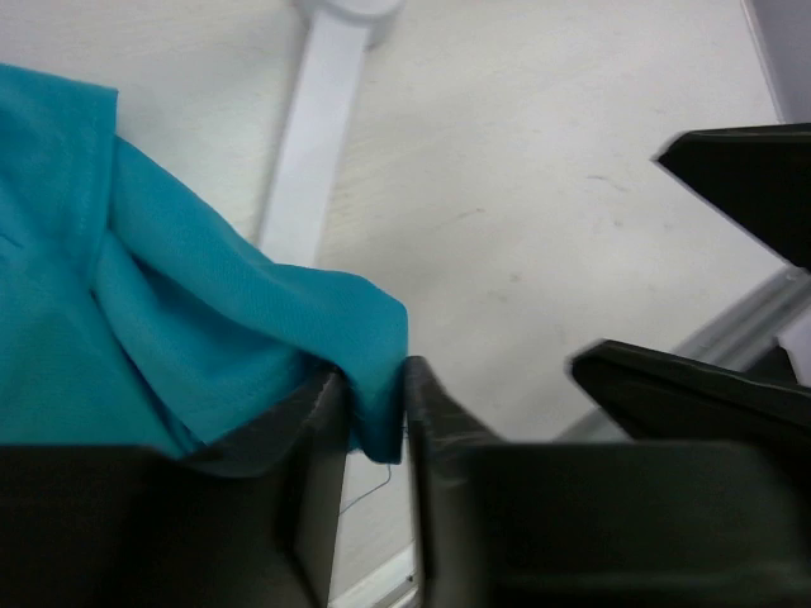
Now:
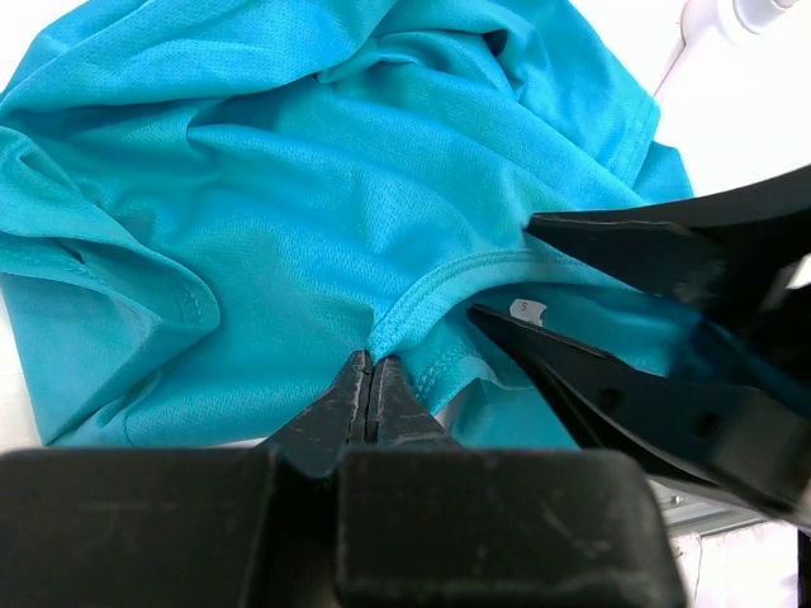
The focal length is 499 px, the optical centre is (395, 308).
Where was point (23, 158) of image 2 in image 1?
out of view
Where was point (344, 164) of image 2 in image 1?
out of view
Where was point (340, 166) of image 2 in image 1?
out of view
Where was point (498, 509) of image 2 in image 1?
on the gripper
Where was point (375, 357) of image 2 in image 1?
moved
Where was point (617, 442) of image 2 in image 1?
moved
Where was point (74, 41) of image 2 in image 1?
out of view
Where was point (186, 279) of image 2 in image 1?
out of view
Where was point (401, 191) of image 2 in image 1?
out of view
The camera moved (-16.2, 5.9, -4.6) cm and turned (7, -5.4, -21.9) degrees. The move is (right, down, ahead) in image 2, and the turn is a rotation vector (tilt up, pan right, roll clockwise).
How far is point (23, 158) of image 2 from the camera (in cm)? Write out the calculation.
In image 1: out of view, so can't triangulate
Estimated depth: about 18.4 cm
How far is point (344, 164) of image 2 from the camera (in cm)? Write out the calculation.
In image 1: out of view, so can't triangulate
Estimated depth: about 21.3 cm
